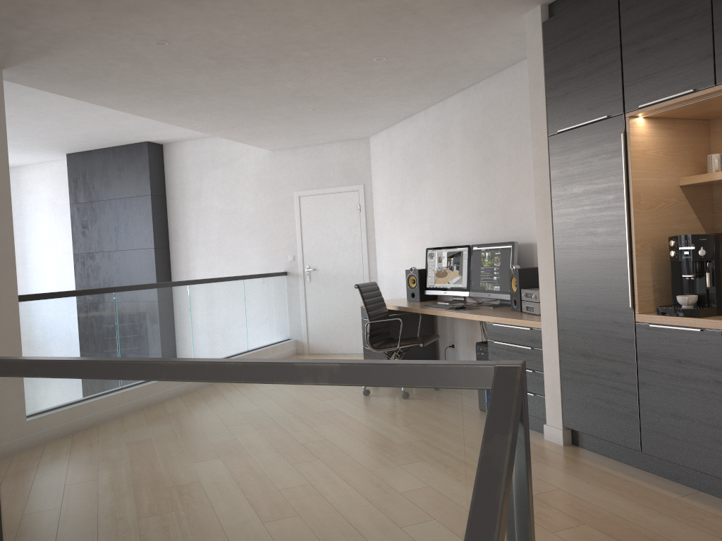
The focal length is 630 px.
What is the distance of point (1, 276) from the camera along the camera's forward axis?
171 inches

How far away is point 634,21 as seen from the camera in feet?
10.4

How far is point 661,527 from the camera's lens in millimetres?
2667

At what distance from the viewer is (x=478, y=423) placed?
1.27 m

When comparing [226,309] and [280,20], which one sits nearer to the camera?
[280,20]

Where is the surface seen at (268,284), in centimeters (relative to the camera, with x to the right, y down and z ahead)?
(-116, 17, 781)

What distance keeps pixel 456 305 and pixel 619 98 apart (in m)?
2.67

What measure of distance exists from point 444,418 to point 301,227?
6939 mm

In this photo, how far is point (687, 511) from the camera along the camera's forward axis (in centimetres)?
282

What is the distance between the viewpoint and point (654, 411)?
320cm

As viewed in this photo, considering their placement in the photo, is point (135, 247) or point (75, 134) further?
point (135, 247)

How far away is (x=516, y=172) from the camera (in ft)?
16.6

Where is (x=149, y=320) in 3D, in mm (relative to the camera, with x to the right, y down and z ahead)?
(-1969, 462, 5810)

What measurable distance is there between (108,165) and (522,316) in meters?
6.77

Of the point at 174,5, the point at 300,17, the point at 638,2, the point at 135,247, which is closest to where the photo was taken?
the point at 638,2

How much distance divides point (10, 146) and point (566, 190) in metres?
7.72

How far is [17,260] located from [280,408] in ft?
33.4

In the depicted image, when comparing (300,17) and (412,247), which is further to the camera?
(412,247)

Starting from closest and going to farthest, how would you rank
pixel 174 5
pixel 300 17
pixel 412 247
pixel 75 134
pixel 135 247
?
pixel 174 5, pixel 300 17, pixel 412 247, pixel 75 134, pixel 135 247

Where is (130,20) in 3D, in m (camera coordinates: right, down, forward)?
(-1.35, -1.47, 3.67)

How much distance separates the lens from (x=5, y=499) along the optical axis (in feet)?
5.92

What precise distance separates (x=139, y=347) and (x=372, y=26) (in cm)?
351

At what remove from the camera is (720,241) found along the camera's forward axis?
298cm
